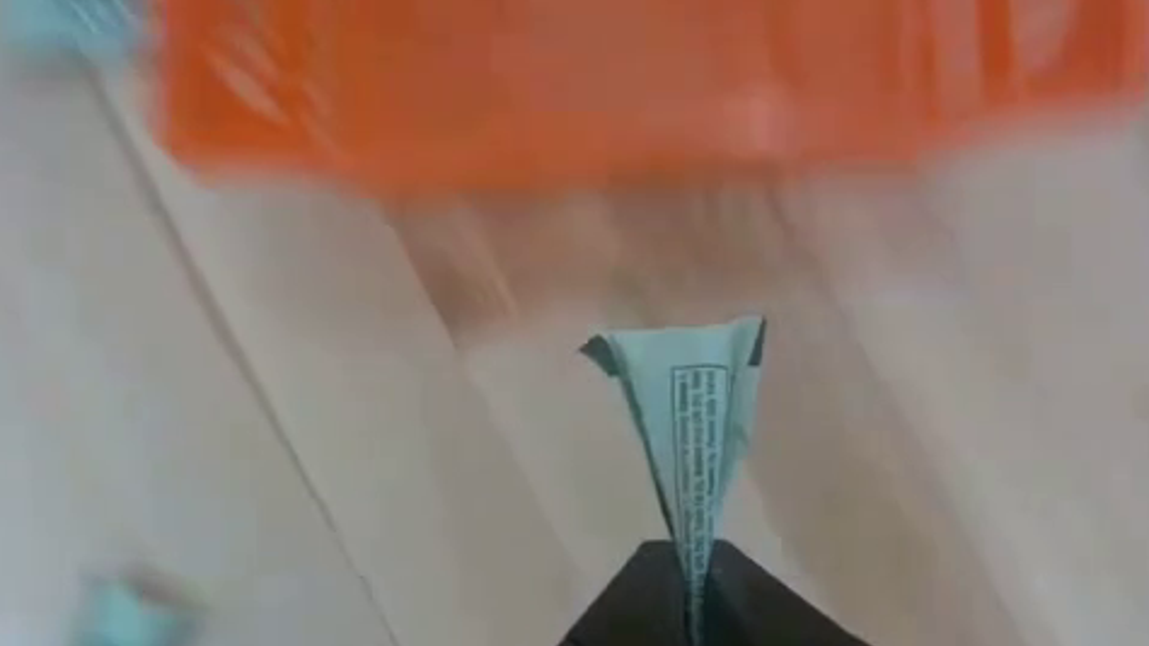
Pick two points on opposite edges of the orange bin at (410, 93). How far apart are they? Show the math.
Physical size ≈ 15.0 cm
Opposite edges: (163, 95), (1142, 95)
Size in pixels = 1142 - 163 = 979 px
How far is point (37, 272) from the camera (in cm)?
18.3
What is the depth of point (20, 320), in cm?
18.3
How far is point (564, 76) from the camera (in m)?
0.177
